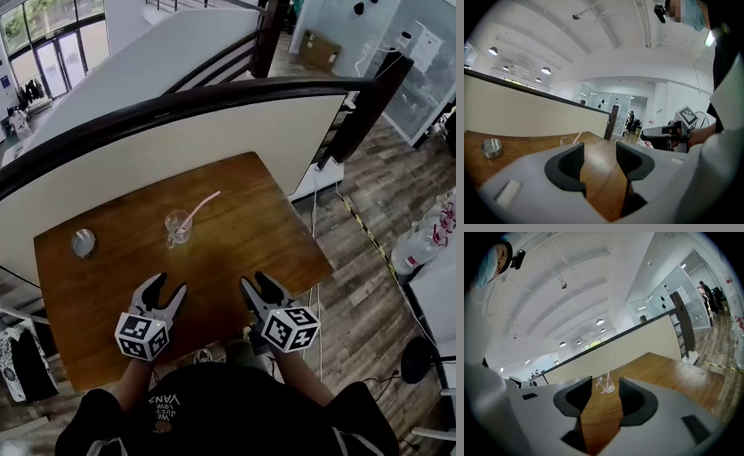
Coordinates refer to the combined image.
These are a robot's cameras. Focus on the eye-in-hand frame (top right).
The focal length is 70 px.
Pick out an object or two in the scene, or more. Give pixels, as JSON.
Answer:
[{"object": "dish", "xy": [491, 148]}]

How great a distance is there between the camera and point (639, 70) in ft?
5.155

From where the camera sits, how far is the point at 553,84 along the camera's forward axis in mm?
4226

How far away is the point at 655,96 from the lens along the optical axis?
253.8 cm

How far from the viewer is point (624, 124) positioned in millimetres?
3481

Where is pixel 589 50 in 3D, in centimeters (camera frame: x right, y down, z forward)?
(-68.7, -301.9, 260.7)

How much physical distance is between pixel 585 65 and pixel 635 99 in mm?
3547

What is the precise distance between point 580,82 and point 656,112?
3.858 m

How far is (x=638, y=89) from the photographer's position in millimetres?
3340

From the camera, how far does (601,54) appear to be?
2.426 m

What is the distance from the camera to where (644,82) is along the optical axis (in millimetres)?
3206

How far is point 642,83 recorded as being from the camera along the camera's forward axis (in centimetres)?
328.2

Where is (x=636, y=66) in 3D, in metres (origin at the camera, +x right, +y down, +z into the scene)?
(1.003, -1.311, 1.614)

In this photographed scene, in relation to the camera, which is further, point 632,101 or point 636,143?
point 632,101

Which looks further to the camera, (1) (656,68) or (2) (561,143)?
(1) (656,68)

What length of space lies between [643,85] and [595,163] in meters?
4.113

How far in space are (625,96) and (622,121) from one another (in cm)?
150.3

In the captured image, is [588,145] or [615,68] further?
[615,68]
